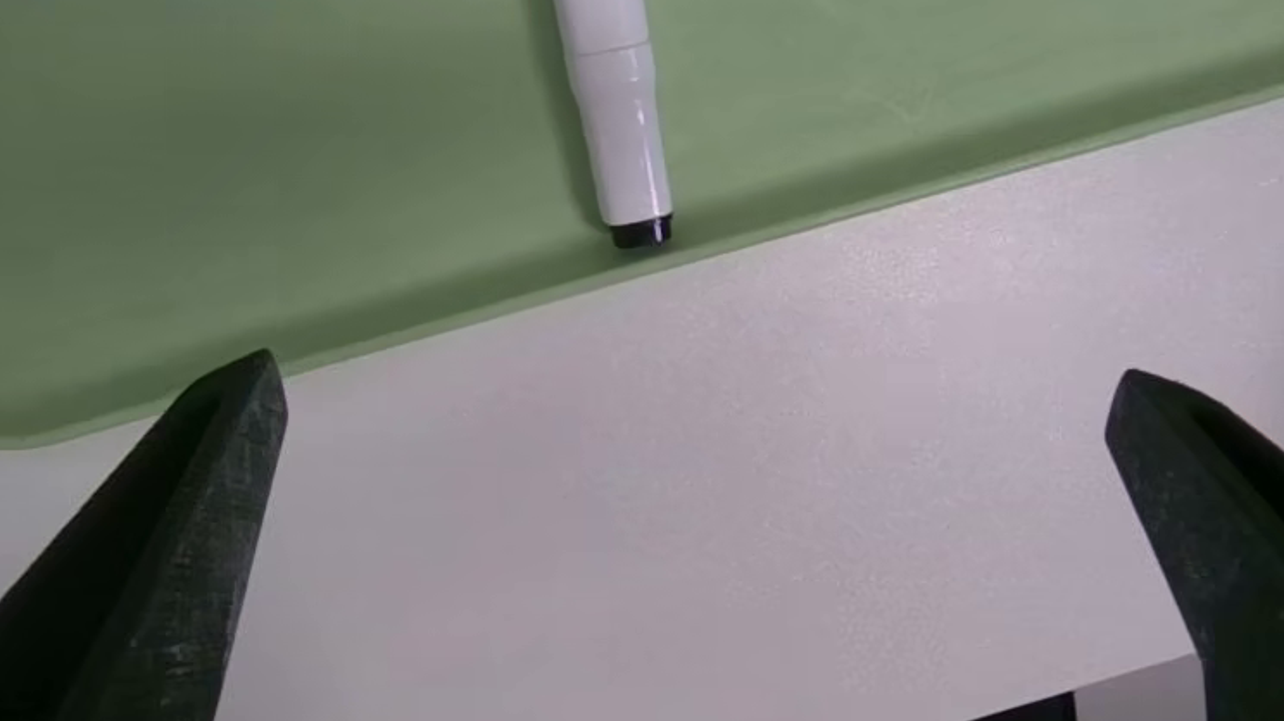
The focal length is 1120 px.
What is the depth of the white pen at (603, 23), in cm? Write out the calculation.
Actual span: about 1.5 cm
Edge pixels: (560, 31), (645, 16)
Span in pixels = sqrt((645 - 560)^2 + (31 - 16)^2) = 86 px
Depth = focal length * actual span / span in pixels = 1120 * 1.5 / 86 = 19.5 cm
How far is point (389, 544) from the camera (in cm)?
24.3
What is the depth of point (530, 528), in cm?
24.6
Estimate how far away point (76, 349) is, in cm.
21.6
